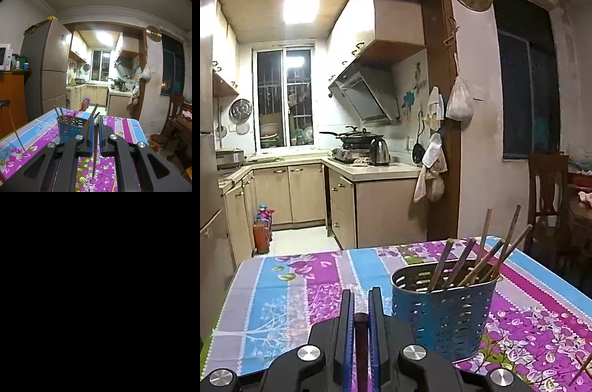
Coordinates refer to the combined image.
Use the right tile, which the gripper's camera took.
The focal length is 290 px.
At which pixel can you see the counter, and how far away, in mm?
(390, 173), 1832 mm

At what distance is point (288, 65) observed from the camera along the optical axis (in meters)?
3.189

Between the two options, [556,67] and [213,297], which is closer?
[213,297]

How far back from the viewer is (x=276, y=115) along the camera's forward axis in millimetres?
3254

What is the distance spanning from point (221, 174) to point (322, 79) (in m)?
1.859

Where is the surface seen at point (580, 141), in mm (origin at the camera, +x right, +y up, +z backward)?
(1644, 505, -2116)

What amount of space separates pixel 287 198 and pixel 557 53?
3.099m

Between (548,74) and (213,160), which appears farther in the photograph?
(548,74)

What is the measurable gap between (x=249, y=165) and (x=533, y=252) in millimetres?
2761

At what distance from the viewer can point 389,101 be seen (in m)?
2.380

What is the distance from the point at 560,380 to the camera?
1.013 feet

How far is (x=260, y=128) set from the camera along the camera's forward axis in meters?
3.200

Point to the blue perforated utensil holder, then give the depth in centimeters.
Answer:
(446, 313), 33.8 centimeters

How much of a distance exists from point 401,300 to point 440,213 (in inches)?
61.51

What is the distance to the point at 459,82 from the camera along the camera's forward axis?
1552mm

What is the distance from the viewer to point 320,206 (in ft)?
10.215

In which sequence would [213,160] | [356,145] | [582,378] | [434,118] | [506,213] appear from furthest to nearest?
[356,145]
[506,213]
[434,118]
[213,160]
[582,378]

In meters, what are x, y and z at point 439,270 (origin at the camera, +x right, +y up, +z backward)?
(0.059, -0.097, -0.366)

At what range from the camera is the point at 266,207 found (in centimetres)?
281.2
